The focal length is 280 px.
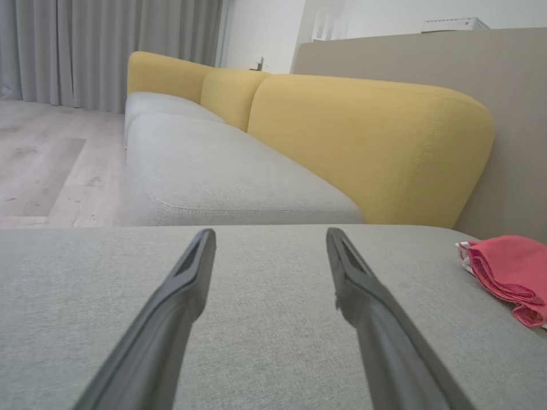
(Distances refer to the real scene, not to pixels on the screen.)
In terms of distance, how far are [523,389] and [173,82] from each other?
2.78m

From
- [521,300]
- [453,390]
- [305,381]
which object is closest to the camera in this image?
[453,390]

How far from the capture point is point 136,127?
113.7cm

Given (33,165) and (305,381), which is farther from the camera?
(33,165)

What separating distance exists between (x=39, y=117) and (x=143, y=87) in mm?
880

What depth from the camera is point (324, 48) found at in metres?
1.52

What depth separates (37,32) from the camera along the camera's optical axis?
8.299 feet

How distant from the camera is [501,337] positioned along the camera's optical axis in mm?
277

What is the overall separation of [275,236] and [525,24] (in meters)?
1.22

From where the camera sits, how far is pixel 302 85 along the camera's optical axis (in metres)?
1.17

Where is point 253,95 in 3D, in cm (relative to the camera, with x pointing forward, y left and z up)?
(159.9, 11.6, 61.9)

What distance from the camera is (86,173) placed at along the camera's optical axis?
4.505 ft

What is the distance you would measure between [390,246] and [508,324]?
17.2 cm

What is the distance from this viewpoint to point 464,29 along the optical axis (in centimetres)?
89.2

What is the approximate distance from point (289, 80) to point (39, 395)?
1.34 meters

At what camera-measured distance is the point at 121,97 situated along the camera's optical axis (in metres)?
3.06

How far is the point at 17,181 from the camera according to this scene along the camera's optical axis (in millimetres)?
1132

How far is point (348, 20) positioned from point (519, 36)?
118.7 cm

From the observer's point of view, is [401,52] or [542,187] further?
[401,52]

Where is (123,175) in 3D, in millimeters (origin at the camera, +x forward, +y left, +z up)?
(1450, 791, 155)

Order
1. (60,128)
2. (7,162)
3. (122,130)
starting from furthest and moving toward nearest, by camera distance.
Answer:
(122,130) > (60,128) > (7,162)

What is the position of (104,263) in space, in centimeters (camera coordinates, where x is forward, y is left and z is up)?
(26.0, 16.2, -5.7)
